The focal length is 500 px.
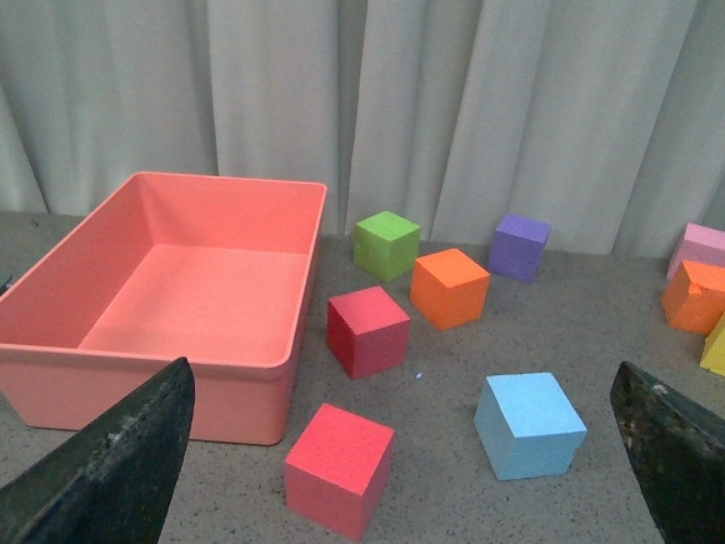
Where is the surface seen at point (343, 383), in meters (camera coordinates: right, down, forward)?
(-0.019, 0.109, 0.485)

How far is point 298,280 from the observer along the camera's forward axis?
0.627 meters

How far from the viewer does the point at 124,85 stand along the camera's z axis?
63.0 centimetres

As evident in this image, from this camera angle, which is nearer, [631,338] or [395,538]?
[395,538]

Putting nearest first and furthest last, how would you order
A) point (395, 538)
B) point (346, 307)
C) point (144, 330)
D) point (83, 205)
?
point (395, 538) → point (346, 307) → point (144, 330) → point (83, 205)

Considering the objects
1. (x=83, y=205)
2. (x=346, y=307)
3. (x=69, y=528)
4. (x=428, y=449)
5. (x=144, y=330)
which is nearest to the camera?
(x=69, y=528)

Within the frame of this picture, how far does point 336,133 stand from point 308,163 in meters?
0.057

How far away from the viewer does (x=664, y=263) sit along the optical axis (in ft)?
2.443

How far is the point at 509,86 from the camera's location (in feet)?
2.043

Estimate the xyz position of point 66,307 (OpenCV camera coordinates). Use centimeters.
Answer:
(-28.9, 3.4, 47.8)

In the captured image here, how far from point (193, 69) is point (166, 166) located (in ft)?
0.452

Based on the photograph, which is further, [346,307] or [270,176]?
[270,176]

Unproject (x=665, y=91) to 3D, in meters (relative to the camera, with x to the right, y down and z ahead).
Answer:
(0.389, -0.231, 0.648)

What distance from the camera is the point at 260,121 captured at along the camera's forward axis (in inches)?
26.32

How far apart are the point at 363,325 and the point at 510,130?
35.5 cm

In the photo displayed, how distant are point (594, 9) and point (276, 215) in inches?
17.74

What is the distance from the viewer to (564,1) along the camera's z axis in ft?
1.940

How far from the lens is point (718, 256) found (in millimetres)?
639

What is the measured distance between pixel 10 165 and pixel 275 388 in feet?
2.007

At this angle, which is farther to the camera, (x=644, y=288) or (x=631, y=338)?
(x=644, y=288)

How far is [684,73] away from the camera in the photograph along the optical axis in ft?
2.077

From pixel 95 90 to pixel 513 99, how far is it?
0.556m

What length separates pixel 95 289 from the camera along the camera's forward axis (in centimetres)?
53.0
